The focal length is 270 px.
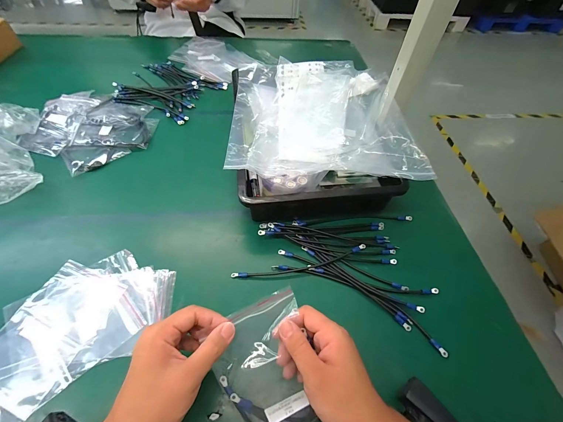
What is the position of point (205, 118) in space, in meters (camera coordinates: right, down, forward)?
(-0.192, -0.234, 0.681)

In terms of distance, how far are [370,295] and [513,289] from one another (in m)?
1.319

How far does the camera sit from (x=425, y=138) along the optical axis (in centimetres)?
208.5

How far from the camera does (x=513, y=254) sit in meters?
1.325

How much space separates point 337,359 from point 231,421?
16.1cm

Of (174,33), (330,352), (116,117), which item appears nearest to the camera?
(330,352)

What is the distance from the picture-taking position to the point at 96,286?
0.414 meters

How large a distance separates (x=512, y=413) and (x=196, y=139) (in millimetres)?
757

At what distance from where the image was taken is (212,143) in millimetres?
648

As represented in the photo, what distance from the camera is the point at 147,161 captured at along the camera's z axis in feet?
1.951

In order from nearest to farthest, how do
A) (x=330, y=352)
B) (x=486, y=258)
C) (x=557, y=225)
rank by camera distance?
(x=330, y=352) → (x=557, y=225) → (x=486, y=258)

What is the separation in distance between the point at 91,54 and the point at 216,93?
52.8cm

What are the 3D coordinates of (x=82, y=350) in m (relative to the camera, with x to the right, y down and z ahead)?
(-0.267, 0.187, 0.361)

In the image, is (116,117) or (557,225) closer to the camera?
(116,117)

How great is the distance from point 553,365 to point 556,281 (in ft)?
1.380

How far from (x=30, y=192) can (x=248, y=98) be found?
466 millimetres

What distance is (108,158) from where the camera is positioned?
57.6cm

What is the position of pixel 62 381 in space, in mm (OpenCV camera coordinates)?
(-279, 218, 344)

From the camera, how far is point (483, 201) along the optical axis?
1564mm

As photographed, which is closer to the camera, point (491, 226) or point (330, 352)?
point (330, 352)

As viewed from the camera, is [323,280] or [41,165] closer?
[323,280]

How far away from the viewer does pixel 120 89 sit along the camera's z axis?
0.719 meters

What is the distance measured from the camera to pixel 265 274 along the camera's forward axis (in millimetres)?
436
